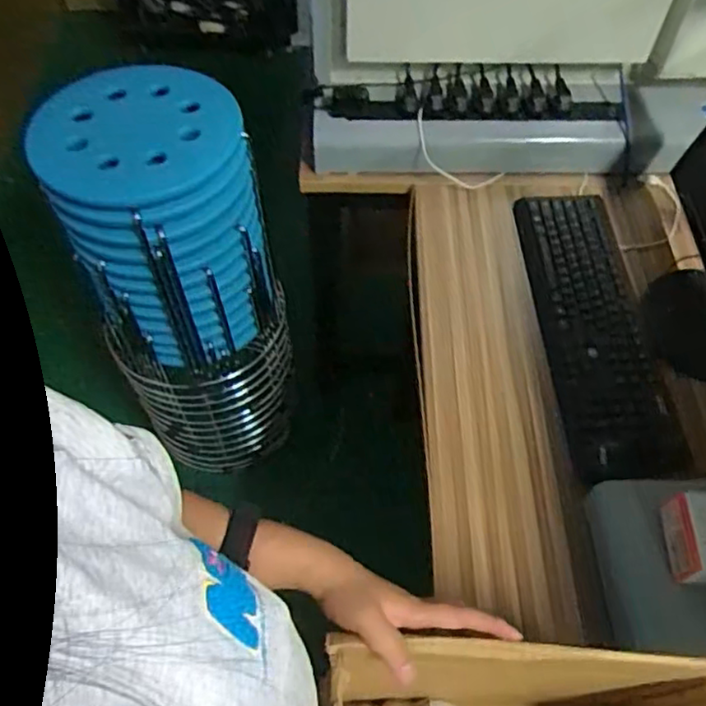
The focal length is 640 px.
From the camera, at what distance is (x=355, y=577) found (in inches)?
19.60

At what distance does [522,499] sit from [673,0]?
2.734 ft

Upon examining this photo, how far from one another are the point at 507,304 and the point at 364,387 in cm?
68.7

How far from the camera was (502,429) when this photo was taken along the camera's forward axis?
897 millimetres

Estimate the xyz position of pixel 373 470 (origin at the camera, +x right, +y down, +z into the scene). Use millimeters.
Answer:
(55, 308, 1681)

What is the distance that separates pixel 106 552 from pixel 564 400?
0.716 metres

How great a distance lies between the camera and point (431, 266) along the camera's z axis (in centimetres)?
110.5

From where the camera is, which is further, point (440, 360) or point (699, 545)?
point (440, 360)

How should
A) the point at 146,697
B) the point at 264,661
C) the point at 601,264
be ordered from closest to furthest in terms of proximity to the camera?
1. the point at 146,697
2. the point at 264,661
3. the point at 601,264

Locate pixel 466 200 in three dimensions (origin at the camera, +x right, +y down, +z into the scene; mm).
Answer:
(192, -258, 1080)

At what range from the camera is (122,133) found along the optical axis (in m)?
1.007

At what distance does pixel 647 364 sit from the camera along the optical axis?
875mm

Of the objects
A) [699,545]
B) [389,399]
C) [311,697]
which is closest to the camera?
[311,697]

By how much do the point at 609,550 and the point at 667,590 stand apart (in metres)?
0.070

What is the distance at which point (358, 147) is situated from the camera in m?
1.125

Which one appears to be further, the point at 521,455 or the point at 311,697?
the point at 521,455

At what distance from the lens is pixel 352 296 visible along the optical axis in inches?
59.75

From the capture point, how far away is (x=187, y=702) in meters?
0.258

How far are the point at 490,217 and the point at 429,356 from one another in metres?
0.253

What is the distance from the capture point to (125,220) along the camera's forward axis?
966 millimetres

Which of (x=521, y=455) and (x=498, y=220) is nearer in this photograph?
(x=521, y=455)

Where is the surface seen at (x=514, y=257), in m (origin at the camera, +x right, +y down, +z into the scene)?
(0.261, -0.154, 1.030)

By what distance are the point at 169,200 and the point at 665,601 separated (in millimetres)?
843
